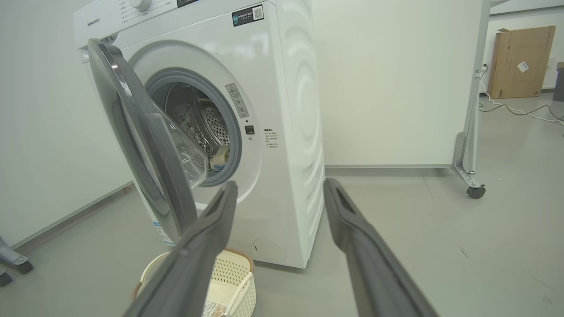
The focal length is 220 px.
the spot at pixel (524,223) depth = 28in
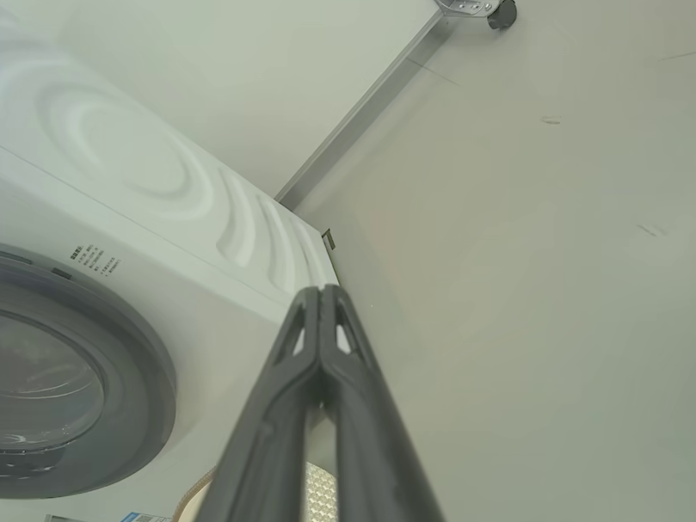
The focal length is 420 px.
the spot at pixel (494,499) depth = 19in
